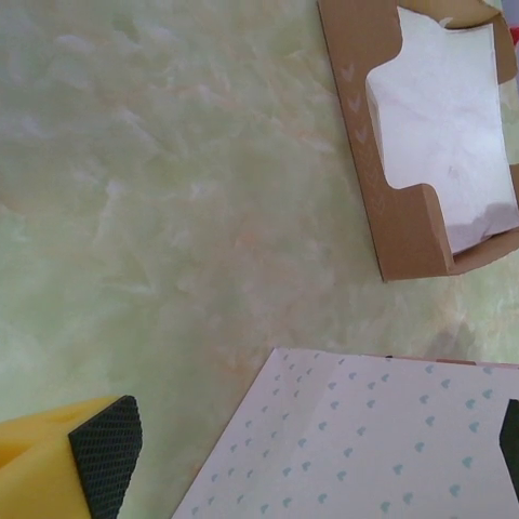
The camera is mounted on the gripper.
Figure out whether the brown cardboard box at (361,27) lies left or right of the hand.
right
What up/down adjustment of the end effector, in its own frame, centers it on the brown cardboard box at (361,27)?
Up: 7.0 cm.
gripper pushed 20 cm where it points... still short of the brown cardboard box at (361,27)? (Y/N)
Y.
